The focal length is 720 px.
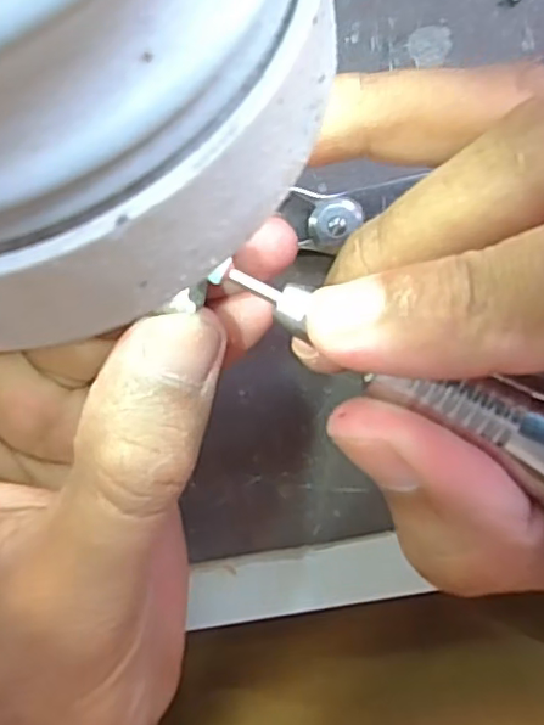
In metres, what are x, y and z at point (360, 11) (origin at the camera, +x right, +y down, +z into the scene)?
(0.022, -0.090, 0.177)

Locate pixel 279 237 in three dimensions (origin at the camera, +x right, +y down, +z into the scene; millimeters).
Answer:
(1, -21, 119)

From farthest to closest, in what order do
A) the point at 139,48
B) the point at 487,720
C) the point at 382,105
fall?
the point at 487,720, the point at 382,105, the point at 139,48

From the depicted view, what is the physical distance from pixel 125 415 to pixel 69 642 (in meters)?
0.04

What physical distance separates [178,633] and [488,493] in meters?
0.10

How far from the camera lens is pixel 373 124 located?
0.11 m

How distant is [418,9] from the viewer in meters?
0.18

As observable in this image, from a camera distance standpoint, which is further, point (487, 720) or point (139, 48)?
point (487, 720)

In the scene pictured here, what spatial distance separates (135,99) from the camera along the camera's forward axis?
4.8 centimetres

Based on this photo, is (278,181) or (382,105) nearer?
(278,181)

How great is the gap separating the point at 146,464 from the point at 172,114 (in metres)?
0.07

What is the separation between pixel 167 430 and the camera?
11.6 cm

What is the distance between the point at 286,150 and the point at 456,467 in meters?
0.06

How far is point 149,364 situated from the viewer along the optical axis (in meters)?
0.12

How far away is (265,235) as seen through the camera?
0.12 metres

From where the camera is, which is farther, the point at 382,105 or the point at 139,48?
the point at 382,105

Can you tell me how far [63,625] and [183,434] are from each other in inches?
1.44

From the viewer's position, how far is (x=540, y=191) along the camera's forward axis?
0.309ft

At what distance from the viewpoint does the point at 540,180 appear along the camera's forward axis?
0.09 metres

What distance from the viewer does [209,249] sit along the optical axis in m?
0.06

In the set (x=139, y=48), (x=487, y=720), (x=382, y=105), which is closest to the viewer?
(x=139, y=48)

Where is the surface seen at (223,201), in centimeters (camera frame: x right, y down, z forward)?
(-0.4, -1.4, 5.9)
